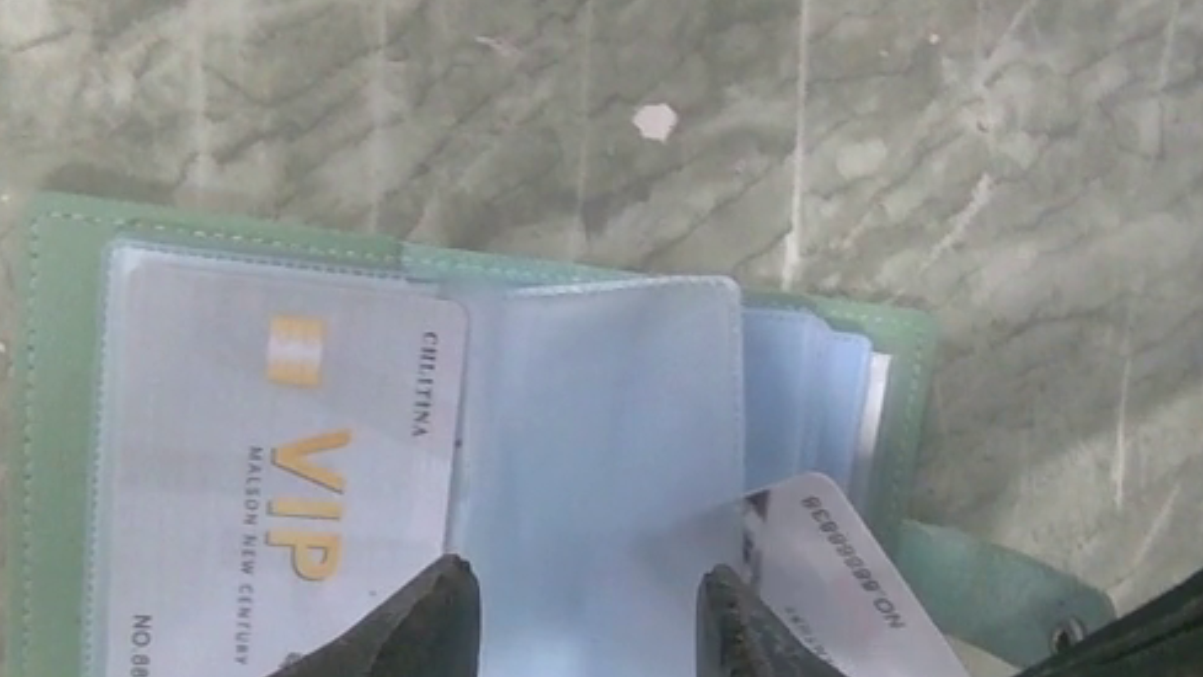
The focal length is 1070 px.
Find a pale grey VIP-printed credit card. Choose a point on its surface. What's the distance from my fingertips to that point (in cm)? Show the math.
Where the fingertips would meet: at (585, 579), depth ≈ 14.9 cm
Pale grey VIP-printed credit card: at (281, 368), depth ≈ 18.3 cm
Ahead = object depth - fingertip depth = 18.3 - 14.9 = 3.4 cm
Right of the fingertips ≈ -5.4 cm
Down from the fingertips ≈ -3.2 cm
Total distance = √(ahead² + right² + down²) = √(3.4² + (-5.4)² + (-3.2)²) = 7.1 cm
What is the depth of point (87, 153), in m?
0.170
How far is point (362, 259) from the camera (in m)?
0.183
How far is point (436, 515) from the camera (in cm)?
18.8
